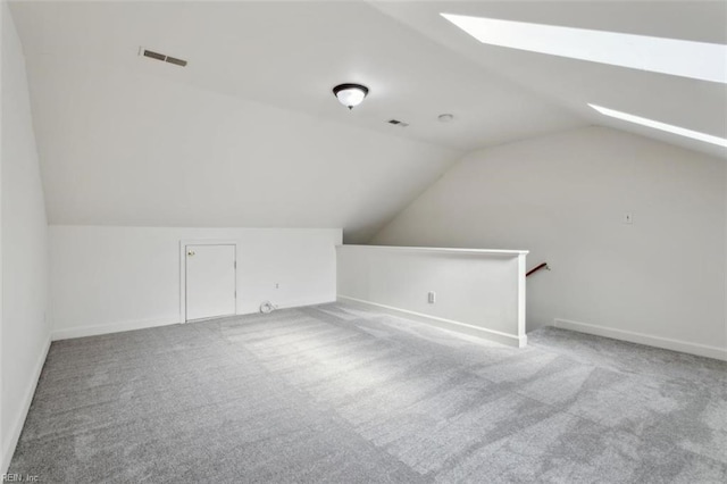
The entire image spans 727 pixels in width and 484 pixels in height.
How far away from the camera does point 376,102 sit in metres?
3.41

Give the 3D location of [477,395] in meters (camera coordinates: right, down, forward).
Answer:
(0.84, 1.14, 2.58)

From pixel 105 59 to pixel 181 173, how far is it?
143 cm

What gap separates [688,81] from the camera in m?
1.50

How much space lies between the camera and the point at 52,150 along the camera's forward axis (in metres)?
3.17

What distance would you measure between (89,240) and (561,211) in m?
5.76

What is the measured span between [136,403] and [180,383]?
14.1 inches

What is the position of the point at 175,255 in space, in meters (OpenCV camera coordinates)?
(-2.53, 0.18, 4.70)

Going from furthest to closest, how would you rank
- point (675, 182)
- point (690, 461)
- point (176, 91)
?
point (675, 182)
point (176, 91)
point (690, 461)

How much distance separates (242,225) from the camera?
205 inches

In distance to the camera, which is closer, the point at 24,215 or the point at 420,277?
the point at 24,215

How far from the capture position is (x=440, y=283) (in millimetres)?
4523

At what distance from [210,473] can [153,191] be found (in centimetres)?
326

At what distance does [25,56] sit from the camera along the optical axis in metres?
2.41

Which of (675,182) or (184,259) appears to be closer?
(675,182)

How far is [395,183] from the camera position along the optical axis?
18.2 ft

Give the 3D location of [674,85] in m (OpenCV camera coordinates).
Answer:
(1.44, -0.72, 1.62)

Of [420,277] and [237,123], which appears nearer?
[237,123]

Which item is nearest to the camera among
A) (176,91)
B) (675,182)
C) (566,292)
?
(176,91)

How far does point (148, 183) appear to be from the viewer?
12.7 feet

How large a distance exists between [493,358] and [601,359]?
1.02 meters

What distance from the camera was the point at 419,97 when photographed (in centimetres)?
327

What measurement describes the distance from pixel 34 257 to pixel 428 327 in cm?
407
